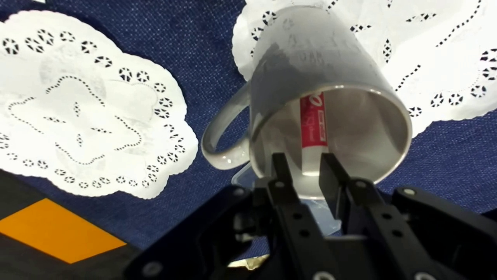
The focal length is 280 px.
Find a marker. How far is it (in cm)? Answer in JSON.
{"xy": [313, 120], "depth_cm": 17.3}
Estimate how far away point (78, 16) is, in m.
0.220
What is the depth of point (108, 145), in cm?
31.5
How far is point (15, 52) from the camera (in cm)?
23.9
